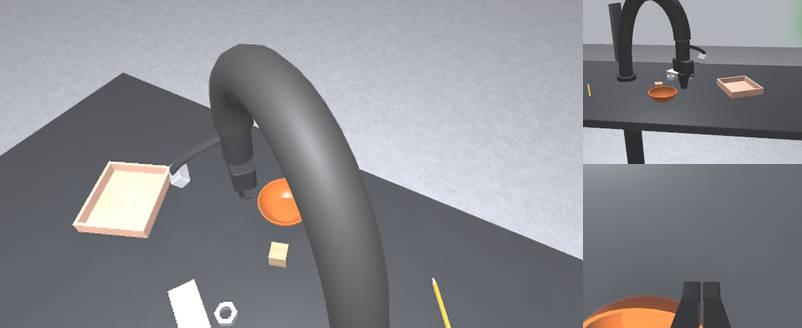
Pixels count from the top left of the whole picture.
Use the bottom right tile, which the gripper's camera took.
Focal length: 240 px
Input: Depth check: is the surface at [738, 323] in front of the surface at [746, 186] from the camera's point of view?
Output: Nope.
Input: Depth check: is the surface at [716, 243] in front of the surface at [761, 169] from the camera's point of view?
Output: Nope.
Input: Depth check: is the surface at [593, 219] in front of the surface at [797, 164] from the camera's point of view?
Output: Nope.
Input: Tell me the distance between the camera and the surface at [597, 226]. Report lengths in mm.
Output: 154 millimetres.
